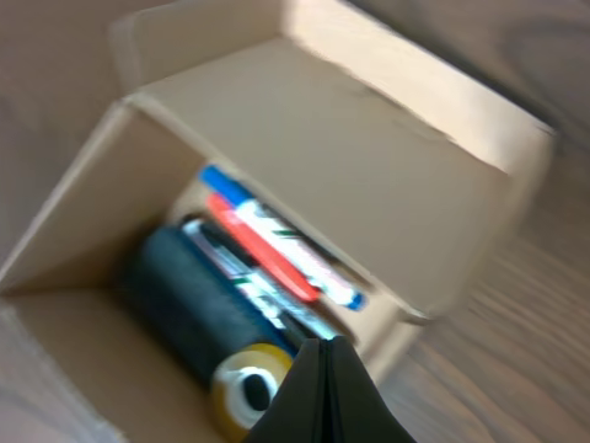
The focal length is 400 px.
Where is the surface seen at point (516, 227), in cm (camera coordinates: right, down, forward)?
(14.9, 0.4, 25.5)

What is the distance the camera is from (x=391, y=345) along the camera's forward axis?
0.266m

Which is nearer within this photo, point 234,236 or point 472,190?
point 472,190

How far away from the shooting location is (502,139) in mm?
238

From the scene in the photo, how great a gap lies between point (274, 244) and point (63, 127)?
226mm

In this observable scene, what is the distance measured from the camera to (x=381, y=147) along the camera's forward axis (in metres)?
0.238

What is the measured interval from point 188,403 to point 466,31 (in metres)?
0.314

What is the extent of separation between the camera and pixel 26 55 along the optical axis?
37.5 centimetres

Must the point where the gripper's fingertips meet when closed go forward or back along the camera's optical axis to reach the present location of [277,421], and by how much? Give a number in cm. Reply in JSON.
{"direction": "back", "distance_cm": 3.5}

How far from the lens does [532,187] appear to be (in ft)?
0.833

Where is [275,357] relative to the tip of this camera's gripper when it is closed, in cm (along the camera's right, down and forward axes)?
(-1.9, 5.0, 15.5)

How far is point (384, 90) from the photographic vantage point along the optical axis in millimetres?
272

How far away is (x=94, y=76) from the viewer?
354mm

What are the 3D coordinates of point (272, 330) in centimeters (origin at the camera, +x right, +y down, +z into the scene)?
(-1.5, 7.2, 26.8)

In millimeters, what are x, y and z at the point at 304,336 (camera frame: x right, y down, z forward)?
(7, 77, 269)

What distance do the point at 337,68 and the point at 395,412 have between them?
242 millimetres

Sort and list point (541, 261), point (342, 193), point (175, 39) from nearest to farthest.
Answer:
point (342, 193)
point (175, 39)
point (541, 261)

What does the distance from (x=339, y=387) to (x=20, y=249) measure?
0.221m

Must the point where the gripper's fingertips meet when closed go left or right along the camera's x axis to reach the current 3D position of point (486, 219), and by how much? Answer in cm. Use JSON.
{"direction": "right", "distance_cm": 10.1}

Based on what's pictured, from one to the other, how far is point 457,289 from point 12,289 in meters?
0.243

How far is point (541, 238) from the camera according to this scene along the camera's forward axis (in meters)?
0.250

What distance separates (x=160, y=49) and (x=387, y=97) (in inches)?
5.83

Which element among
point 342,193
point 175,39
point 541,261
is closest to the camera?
point 342,193

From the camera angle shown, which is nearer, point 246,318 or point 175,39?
point 175,39

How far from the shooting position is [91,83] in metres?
0.354

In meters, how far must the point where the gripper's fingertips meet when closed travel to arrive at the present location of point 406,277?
0.096
